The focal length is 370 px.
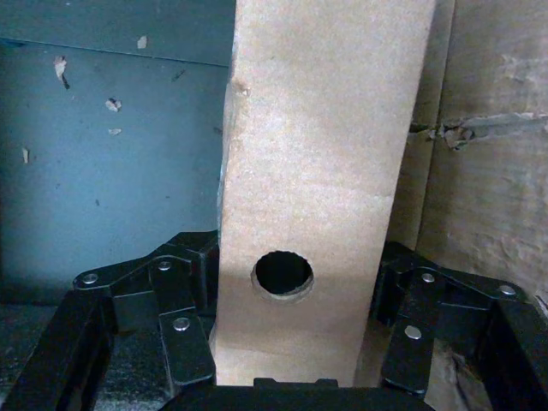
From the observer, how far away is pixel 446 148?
136 mm

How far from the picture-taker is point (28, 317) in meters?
0.21

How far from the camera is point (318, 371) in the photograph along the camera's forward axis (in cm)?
13.1

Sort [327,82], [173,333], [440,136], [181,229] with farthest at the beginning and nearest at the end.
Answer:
[181,229], [440,136], [327,82], [173,333]

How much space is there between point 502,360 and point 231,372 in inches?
3.28

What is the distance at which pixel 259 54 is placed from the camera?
105 mm

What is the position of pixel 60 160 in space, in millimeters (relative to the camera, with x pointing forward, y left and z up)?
(208, 123, 26)

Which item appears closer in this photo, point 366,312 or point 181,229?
point 366,312

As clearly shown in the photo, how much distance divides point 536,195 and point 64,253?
234 millimetres

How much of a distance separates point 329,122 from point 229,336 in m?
0.08

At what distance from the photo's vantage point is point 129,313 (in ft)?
0.34

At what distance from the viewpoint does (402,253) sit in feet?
0.44

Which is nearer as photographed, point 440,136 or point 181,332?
point 181,332

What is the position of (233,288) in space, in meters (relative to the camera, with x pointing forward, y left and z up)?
(0.124, 0.014, -0.028)

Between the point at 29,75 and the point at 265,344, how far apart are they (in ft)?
0.62

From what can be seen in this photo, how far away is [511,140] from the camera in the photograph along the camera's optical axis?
11.0cm

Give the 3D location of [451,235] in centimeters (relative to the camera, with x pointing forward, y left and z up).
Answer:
(13.3, -6.2, -1.0)

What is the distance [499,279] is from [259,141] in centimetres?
8.2

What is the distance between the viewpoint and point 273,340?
12.8 centimetres

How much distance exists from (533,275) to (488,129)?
0.04 meters

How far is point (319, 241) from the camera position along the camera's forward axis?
119mm

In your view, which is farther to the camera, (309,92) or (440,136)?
(440,136)

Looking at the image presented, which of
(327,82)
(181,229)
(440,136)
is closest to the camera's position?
(327,82)
